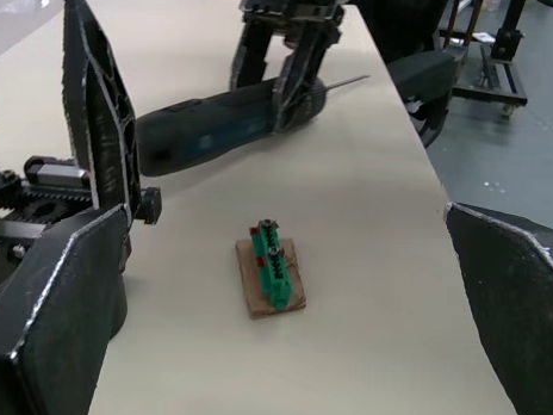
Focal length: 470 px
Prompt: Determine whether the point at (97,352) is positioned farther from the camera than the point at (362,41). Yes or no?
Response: no

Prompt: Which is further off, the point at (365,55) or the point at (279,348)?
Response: the point at (365,55)

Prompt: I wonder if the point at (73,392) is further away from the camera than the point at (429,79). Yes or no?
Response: no

